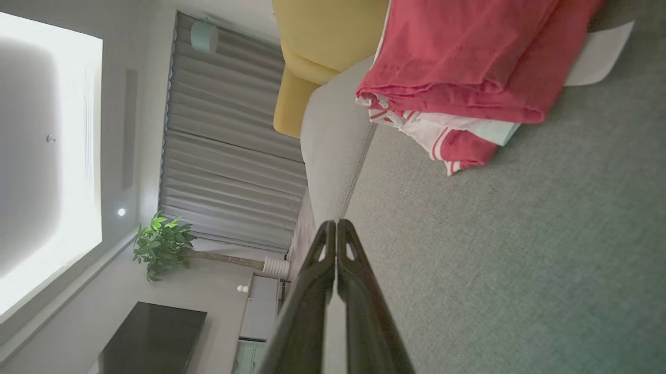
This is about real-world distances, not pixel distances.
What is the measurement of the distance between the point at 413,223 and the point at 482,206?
6.8cm

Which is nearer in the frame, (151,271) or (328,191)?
(328,191)

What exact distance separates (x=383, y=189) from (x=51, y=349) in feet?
10.529

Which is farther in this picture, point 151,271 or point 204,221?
point 204,221

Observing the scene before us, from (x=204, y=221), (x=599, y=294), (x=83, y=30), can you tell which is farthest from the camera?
(x=204, y=221)

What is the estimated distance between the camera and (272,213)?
4.030 m

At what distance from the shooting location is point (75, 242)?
256.6 cm

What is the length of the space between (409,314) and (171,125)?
13.197 ft

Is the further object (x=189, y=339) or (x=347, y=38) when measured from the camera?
(x=189, y=339)

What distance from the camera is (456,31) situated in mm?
140

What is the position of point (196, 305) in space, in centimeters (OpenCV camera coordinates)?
(-154.7, 110.7, 287.1)

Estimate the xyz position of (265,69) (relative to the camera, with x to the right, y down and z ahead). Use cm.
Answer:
(-87.2, -177.3, 325.9)

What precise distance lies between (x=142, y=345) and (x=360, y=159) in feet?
9.093

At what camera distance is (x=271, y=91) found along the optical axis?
3.360 meters

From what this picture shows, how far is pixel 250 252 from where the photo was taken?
4053 mm

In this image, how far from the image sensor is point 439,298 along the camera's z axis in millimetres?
174

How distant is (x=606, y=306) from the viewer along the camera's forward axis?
96mm

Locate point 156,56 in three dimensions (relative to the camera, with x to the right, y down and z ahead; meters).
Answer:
(-2.098, -1.803, 2.967)

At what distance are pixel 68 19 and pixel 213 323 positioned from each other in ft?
9.755

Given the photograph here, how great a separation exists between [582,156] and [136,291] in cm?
365.4

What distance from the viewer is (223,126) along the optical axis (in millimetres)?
3451

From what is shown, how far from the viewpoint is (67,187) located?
2303mm

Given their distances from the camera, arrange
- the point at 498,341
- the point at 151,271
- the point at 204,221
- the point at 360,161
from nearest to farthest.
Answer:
the point at 498,341
the point at 360,161
the point at 151,271
the point at 204,221
